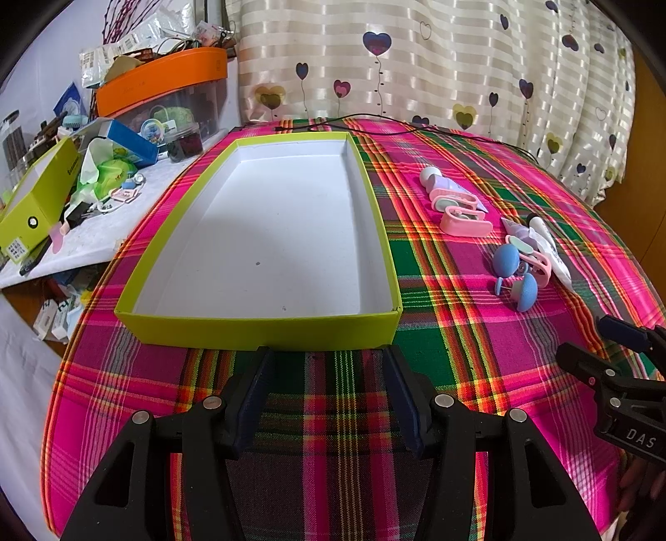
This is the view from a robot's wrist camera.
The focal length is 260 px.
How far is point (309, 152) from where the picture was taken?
The camera is 309 millimetres from point (309, 152).

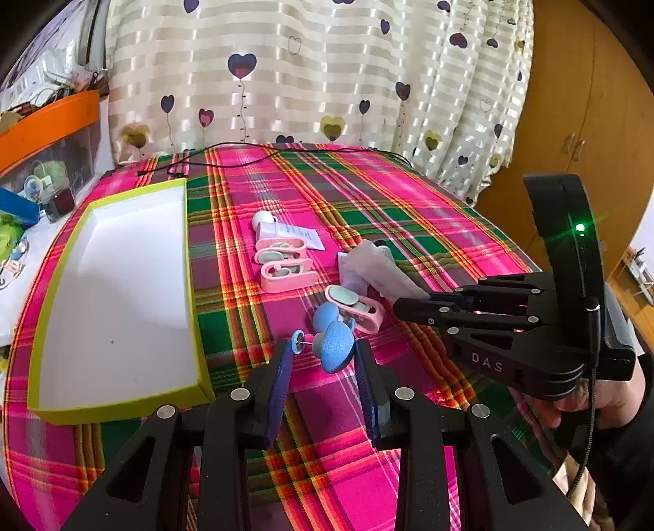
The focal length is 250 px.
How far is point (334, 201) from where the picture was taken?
The camera is 347 millimetres from point (334, 201).

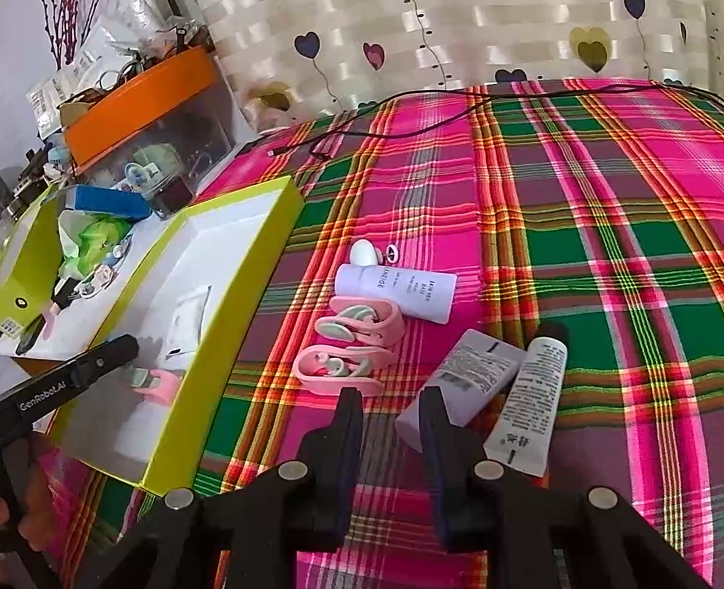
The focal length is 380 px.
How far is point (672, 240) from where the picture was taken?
The camera is 178 millimetres from point (672, 240).

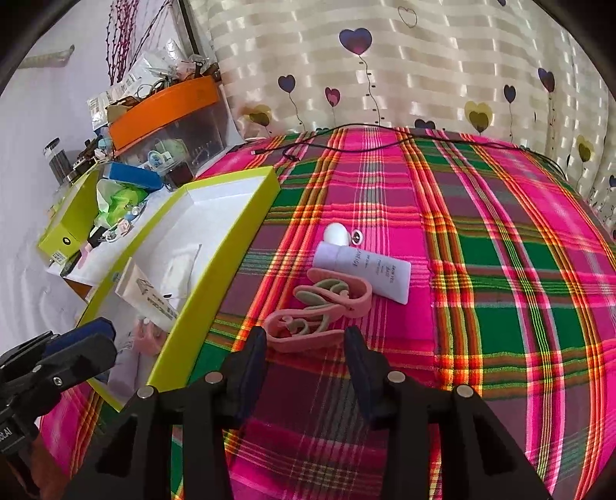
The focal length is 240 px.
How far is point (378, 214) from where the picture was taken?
The camera is 210 millimetres from point (378, 214).

